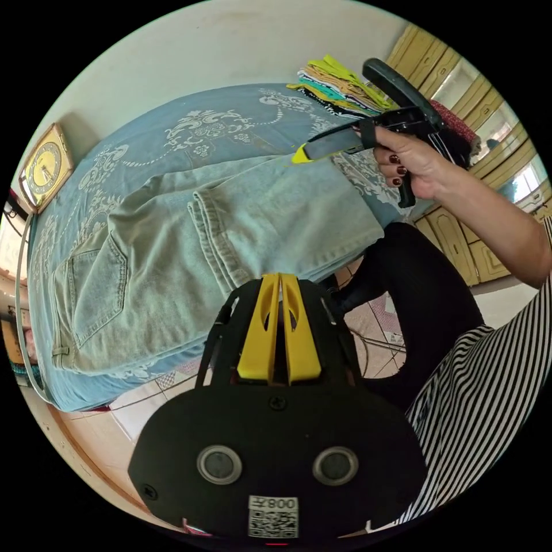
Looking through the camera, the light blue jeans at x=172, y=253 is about 13 in away.
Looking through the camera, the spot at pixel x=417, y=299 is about 14 in away.
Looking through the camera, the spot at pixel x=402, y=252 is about 17 in away.
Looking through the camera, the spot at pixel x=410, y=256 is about 16 in away.
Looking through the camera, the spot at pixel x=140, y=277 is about 11 in away.
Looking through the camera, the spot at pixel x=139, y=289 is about 11 in away.
